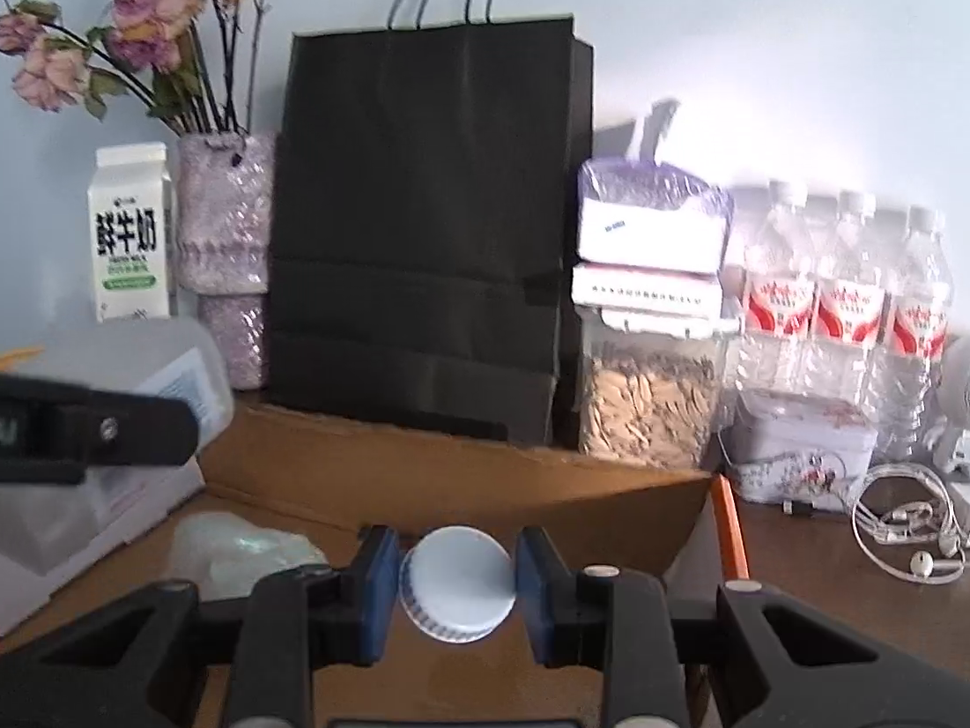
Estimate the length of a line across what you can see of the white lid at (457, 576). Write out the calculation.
Real size ≈ 2.3 cm
Endpoints: (457, 526), (457, 642)
Size in pixels = 642 − 526 = 116 px
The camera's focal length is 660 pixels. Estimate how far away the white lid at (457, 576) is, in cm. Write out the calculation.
Distance from the camera = focal length × real size ÷ size in pixels = 660 × 2.3 ÷ 116 = 13.1 cm
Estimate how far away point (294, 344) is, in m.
0.57
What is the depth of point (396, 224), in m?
0.51
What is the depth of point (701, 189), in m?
0.40
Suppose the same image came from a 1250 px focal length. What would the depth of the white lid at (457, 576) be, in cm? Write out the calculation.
Distance from the camera = focal length × real size ÷ size in pixels = 1250 × 2.3 ÷ 116 = 24.8 cm
